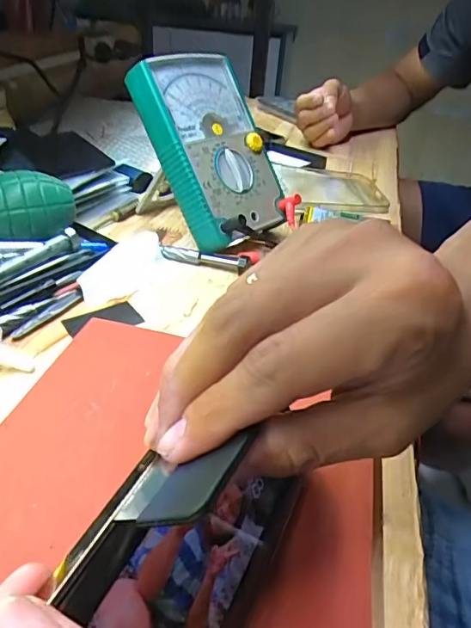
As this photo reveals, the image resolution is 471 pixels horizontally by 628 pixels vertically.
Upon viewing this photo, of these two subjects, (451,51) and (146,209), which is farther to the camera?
(451,51)

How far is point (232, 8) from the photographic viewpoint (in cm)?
200.8

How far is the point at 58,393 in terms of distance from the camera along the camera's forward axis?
0.924 feet

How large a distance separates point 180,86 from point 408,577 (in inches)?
15.47

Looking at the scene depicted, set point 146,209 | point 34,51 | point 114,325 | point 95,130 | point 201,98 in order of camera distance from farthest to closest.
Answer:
point 34,51
point 95,130
point 146,209
point 201,98
point 114,325

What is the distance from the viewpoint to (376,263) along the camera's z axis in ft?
0.460

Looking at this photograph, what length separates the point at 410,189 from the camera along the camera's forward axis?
0.983 m

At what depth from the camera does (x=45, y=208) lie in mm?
393

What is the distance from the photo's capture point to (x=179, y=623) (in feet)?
0.508

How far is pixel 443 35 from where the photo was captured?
2.745ft

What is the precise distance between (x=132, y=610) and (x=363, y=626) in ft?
0.329

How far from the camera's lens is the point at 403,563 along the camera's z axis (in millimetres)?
217

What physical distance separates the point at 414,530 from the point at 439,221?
89.4 cm

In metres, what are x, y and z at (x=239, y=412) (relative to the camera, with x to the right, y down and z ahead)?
(0.001, 0.028, 0.137)

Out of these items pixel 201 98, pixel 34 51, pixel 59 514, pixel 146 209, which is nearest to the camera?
pixel 59 514

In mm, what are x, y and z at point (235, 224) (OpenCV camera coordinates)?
(0, -75, 405)

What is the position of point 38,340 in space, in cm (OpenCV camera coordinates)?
(-13.3, 1.8, 32.6)

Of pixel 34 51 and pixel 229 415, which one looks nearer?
pixel 229 415

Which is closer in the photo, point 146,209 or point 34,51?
point 146,209

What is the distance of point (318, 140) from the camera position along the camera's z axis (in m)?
0.771

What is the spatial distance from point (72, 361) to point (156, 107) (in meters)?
0.227

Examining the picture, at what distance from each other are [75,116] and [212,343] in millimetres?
654

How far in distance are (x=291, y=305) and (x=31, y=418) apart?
0.184 meters
